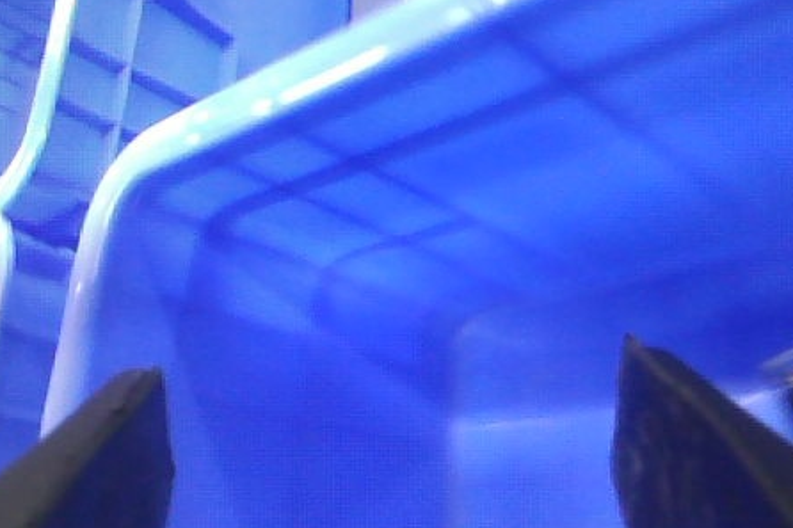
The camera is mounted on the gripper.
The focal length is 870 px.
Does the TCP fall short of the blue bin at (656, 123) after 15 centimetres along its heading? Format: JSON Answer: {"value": false}
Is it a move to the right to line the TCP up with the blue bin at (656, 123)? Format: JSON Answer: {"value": true}
